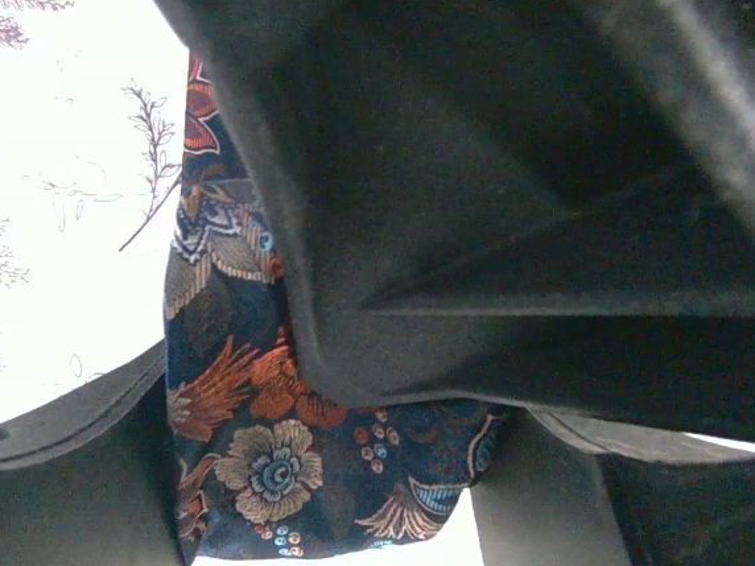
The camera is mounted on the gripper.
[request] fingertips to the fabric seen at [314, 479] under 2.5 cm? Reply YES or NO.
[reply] NO
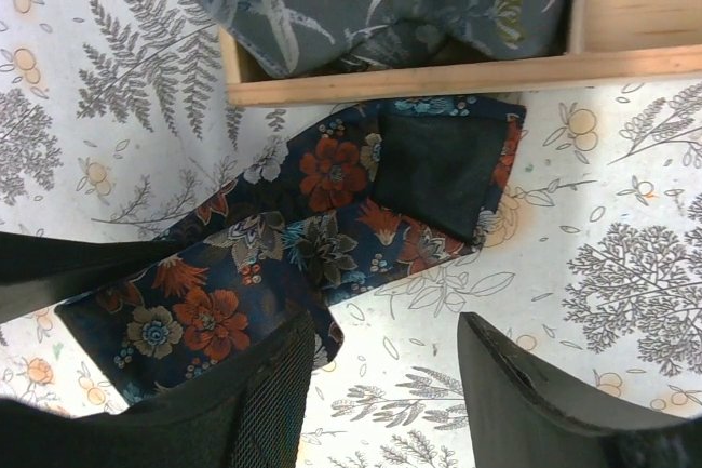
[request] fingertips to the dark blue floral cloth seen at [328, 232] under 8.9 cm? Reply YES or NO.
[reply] YES
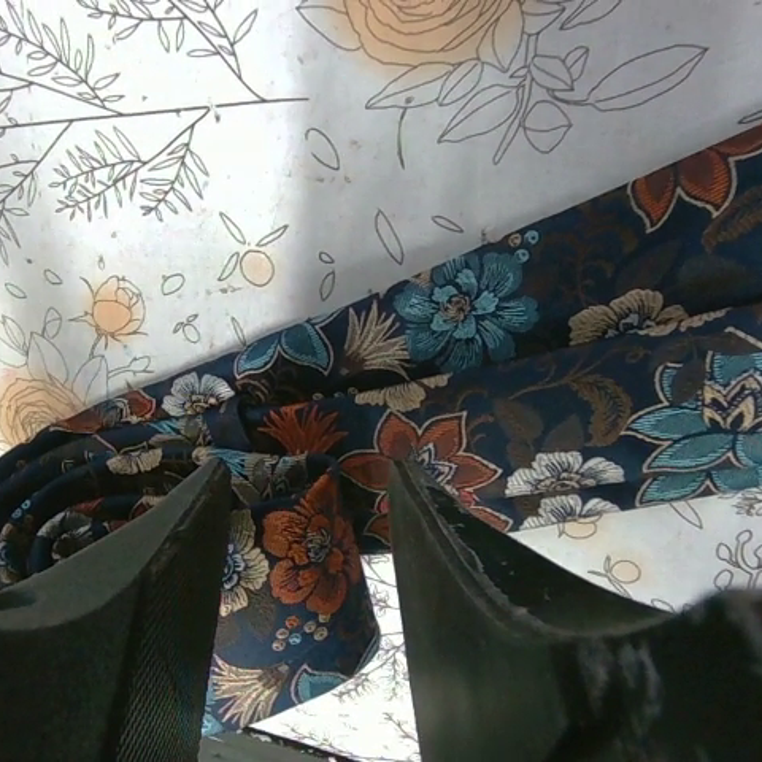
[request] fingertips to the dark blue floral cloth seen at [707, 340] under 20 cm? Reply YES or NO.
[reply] YES
